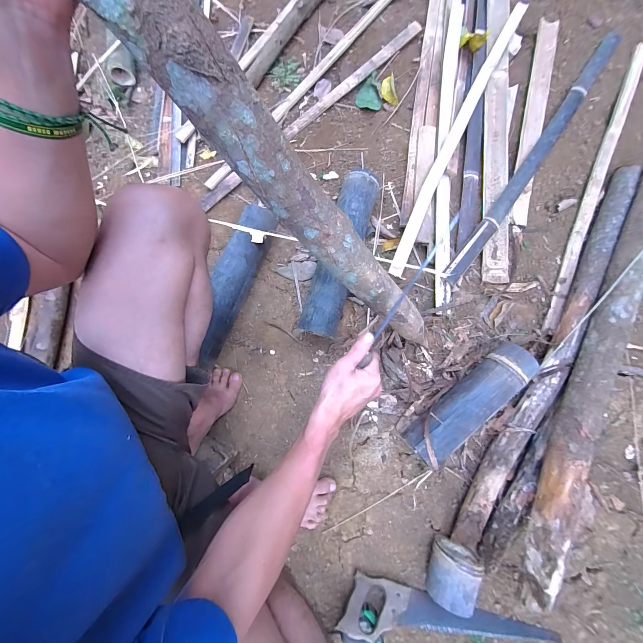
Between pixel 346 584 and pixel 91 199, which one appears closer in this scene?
pixel 91 199

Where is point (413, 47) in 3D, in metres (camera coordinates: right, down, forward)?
(0.276, -0.819, 0.872)

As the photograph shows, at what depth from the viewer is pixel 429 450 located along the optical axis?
22.67 inches

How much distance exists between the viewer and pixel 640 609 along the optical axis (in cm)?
59.0

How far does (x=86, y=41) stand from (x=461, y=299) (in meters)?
1.436

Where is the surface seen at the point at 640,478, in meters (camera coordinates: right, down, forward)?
(0.692, 0.340, 0.634)

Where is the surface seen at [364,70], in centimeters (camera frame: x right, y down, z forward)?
(12.7, -74.0, 86.0)

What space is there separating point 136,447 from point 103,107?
3.615 feet

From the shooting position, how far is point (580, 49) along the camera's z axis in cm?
85.5

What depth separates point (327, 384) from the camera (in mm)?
412

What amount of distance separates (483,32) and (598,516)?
1.233 metres

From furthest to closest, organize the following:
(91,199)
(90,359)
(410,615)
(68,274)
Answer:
(410,615) → (90,359) → (68,274) → (91,199)

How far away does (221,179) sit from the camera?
81.8cm

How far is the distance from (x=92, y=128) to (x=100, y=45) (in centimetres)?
34.1

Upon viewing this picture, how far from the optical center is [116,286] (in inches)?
14.53

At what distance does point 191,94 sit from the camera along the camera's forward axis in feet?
0.767

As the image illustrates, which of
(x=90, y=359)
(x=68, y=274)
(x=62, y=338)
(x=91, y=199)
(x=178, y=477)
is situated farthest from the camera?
(x=62, y=338)

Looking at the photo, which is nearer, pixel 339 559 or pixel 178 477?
pixel 178 477

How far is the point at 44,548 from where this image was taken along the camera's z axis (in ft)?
0.582

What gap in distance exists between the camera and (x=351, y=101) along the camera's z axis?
862 millimetres

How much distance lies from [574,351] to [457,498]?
0.406m

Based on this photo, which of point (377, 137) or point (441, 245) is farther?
point (377, 137)

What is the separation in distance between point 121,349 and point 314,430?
0.915 ft
